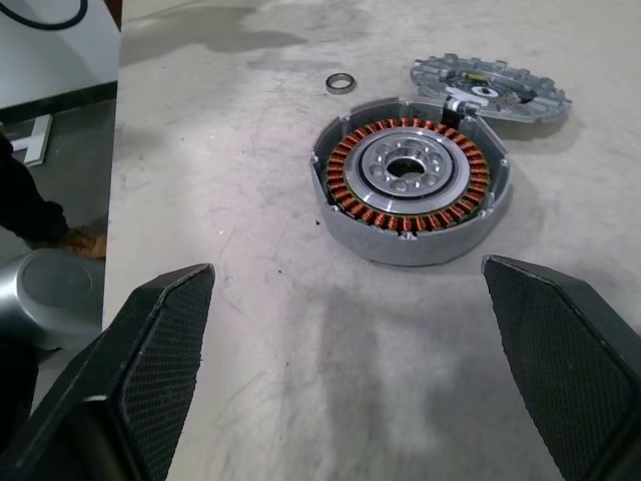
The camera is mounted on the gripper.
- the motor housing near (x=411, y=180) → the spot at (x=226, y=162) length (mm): 116
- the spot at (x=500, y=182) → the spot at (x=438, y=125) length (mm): 49
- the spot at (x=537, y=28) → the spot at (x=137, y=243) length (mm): 320
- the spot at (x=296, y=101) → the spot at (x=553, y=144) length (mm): 162
